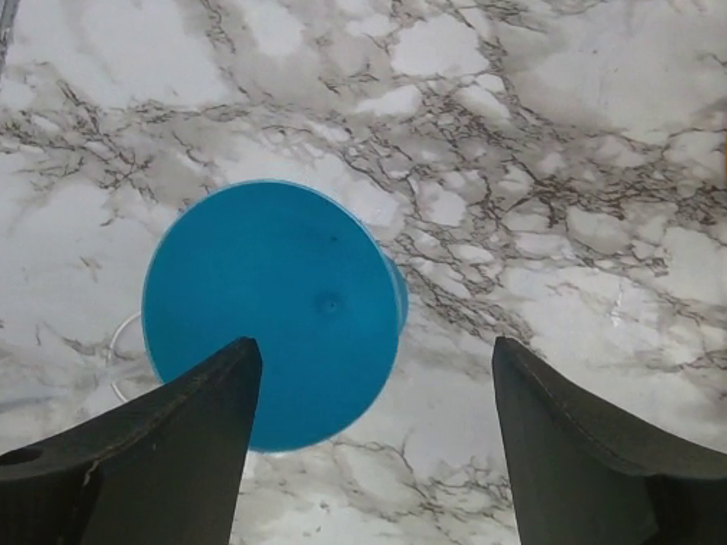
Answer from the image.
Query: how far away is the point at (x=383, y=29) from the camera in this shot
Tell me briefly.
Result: Looks like 34.7 centimeters.
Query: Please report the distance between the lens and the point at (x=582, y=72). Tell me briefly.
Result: Approximately 33.4 centimeters.
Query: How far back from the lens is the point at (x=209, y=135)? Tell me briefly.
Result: That's 35.4 centimeters.
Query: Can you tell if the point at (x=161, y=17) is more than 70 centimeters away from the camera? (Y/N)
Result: N
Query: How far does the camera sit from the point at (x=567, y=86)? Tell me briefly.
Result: Around 33.4 centimeters.
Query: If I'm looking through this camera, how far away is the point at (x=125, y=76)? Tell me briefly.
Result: Looks like 36.1 centimeters.
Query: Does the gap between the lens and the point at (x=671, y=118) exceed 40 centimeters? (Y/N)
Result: N
